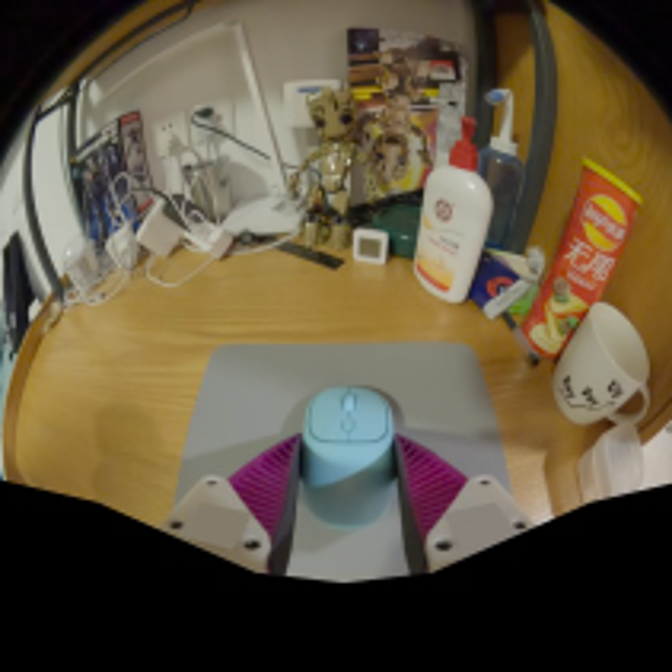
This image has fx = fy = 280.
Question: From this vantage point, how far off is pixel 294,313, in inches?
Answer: It's about 11.7 in away.

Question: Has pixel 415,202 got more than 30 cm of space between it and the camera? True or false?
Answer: true

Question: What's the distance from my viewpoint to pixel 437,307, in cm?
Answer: Roughly 29.6 cm.

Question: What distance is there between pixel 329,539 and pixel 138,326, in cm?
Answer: My estimate is 33.1 cm.

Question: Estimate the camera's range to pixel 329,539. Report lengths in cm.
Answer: Somewhere near 15.2 cm.

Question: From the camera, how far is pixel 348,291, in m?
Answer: Depth: 0.318 m.

